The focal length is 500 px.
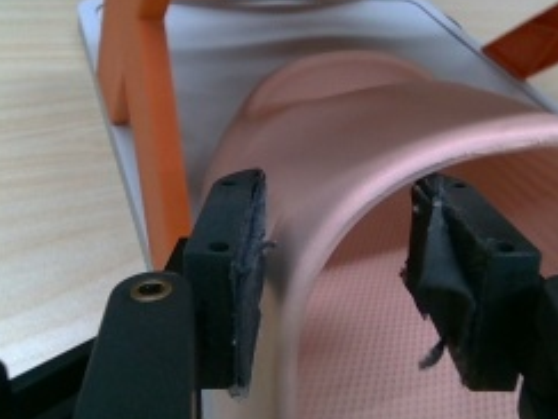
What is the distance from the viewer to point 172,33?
269 mm

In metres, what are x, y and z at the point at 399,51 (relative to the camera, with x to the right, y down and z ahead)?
(0.073, -0.096, 0.296)

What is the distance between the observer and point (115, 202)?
0.631 ft

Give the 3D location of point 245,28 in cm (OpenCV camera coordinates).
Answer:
(-1.9, -10.5, 28.5)

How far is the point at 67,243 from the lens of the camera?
6.94 inches

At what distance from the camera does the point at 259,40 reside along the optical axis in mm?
278

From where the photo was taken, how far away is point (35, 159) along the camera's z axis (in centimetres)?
20.2

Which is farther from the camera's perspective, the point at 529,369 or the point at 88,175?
the point at 88,175

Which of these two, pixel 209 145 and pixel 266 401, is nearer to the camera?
pixel 266 401

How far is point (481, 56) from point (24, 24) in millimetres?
269

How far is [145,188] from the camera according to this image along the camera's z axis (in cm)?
14.8

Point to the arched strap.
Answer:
[451, 138]

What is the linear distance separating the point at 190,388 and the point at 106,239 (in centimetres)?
13.7

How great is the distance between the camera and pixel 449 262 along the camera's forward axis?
0.274 feet

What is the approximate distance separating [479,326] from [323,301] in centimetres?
10.2

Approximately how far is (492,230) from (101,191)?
15.7 centimetres

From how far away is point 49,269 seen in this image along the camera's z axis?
6.64 inches

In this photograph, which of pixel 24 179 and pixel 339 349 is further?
pixel 24 179
